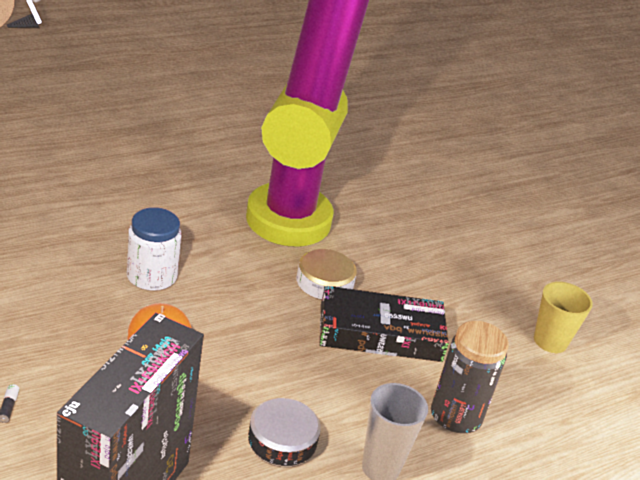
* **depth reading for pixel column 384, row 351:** 1.37 m
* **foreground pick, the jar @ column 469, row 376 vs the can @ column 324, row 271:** the jar
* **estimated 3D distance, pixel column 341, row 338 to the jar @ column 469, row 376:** 0.21 m
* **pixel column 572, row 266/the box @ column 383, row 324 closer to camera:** the box @ column 383, row 324
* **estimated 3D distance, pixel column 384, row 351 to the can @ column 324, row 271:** 0.15 m
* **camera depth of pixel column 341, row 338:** 1.36 m
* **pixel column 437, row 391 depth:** 1.27 m
